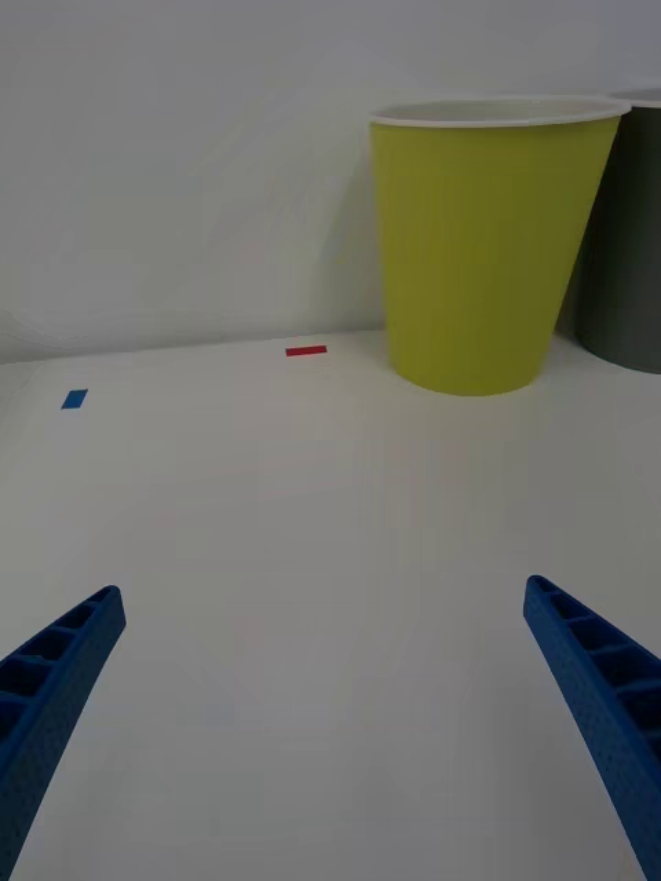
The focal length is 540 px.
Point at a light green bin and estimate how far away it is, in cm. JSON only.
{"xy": [482, 248], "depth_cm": 41.7}
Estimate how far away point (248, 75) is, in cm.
50.1
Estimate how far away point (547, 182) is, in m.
0.39
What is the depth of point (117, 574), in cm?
34.9
